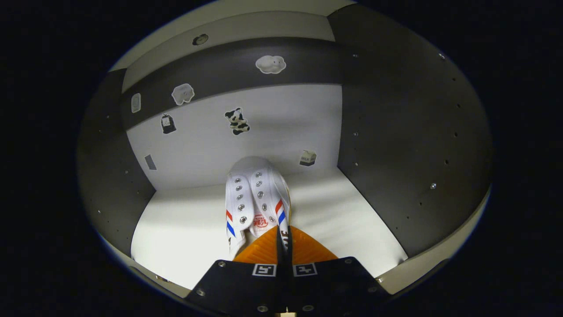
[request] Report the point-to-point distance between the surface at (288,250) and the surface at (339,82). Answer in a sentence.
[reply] The segment joining the surface at (288,250) and the surface at (339,82) has a length of 30.8 cm.
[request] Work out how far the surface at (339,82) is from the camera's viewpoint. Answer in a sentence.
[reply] Along the camera's viewing axis, the surface at (339,82) is 21.4 cm out.
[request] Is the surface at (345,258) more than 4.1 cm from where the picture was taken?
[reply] yes
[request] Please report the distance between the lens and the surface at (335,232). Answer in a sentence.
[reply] Seen from the camera, the surface at (335,232) lies at a depth of 17.7 cm.
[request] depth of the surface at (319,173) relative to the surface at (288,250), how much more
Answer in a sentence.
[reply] With the surface at (288,250) set to zero depth, the surface at (319,173) sits at 22.7 cm.
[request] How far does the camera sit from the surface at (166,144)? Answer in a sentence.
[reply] Judging by eye, the surface at (166,144) is 22.2 cm from the camera.
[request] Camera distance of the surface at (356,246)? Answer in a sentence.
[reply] Judging by eye, the surface at (356,246) is 14.5 cm from the camera.
